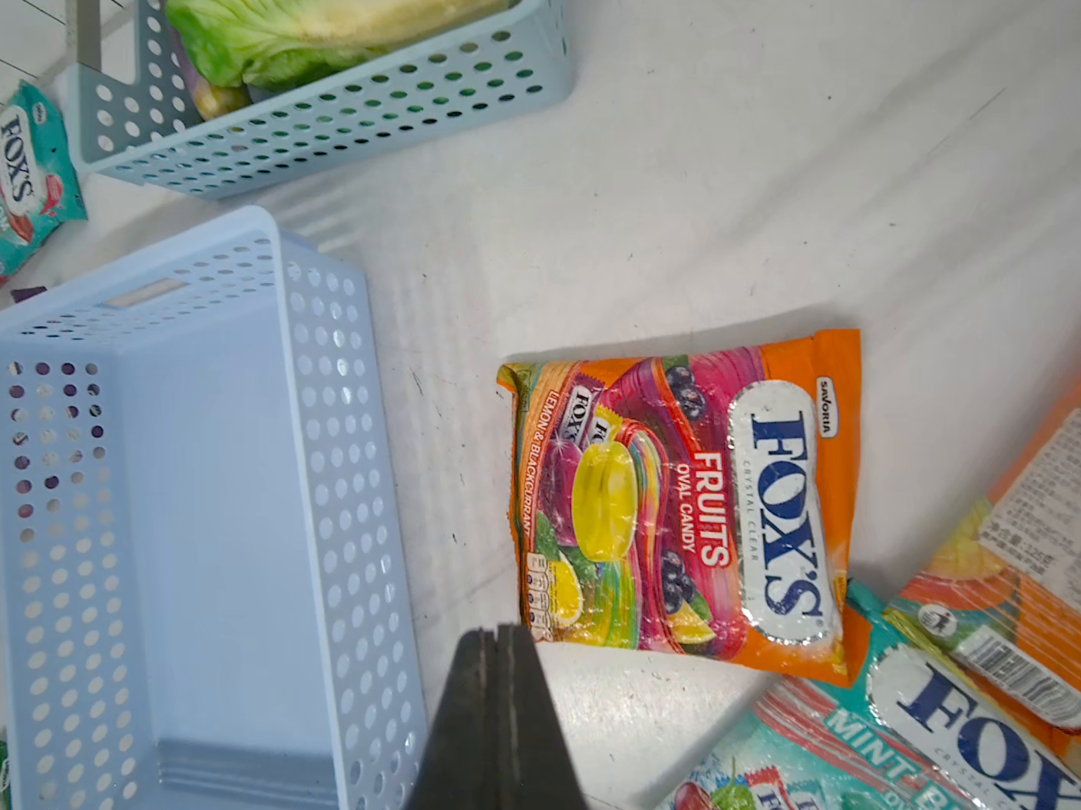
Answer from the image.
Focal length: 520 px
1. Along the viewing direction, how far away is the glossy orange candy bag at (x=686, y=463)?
It's 23.6 centimetres away.
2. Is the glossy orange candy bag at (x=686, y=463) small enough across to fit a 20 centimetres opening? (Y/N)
Y.
